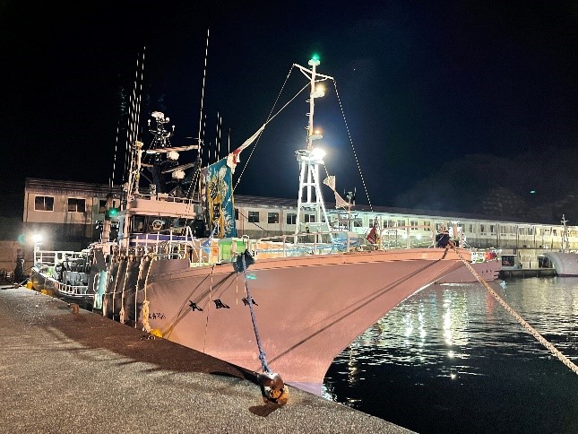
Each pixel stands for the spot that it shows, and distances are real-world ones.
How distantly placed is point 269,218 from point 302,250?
3531 centimetres

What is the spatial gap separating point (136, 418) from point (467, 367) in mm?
14420

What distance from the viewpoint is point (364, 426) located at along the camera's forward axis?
437 cm

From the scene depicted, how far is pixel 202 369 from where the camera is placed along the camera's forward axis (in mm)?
6547

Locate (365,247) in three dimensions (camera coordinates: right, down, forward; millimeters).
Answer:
(2225, 877, 12828)

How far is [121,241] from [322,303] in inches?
396

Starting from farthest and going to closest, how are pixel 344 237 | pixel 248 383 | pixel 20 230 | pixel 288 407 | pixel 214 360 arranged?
pixel 20 230, pixel 344 237, pixel 214 360, pixel 248 383, pixel 288 407

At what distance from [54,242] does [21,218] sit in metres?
5.45

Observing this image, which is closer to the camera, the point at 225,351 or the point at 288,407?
the point at 288,407

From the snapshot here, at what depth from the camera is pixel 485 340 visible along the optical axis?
20.9 m

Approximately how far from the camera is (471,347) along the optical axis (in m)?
19.3

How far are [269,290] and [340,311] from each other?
6.60ft

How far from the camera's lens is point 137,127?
66.0 ft

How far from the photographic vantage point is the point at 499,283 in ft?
182

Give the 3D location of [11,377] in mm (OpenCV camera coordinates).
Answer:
(-3968, 2285, 6273)

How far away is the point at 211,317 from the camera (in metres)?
12.5

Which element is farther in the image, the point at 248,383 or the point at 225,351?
the point at 225,351

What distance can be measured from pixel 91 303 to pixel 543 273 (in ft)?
232

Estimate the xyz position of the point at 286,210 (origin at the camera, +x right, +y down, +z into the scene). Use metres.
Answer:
(-0.30, -0.75, 48.97)

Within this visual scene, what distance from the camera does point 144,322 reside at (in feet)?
47.3

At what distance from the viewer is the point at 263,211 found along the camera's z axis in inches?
1886

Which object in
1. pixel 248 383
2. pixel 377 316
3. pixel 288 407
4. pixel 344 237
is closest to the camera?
pixel 288 407

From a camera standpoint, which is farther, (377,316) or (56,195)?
(56,195)
